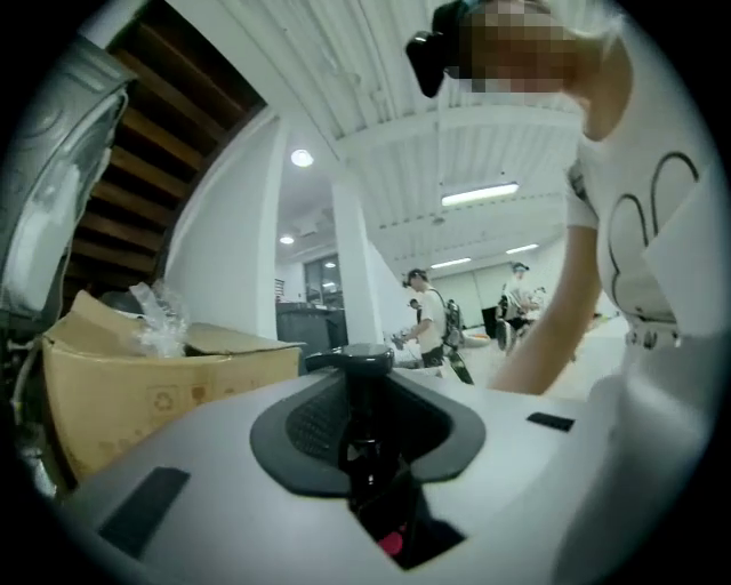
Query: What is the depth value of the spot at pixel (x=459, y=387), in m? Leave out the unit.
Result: 0.066
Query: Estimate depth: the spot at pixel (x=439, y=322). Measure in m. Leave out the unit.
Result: 1.617
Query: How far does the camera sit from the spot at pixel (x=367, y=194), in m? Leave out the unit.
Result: 2.341
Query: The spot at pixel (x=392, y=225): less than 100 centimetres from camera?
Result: nope
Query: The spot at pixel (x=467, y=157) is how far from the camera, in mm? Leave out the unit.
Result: 1688
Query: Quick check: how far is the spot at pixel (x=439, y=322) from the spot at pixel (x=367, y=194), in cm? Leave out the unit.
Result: 197.7
